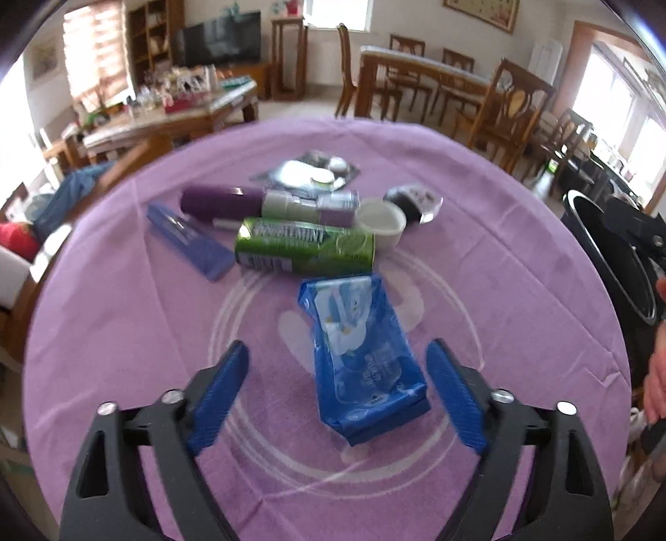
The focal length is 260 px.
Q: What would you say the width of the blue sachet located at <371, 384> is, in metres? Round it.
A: Around 0.04 metres across.
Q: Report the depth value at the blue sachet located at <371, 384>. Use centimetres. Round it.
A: I'd estimate 10 centimetres.
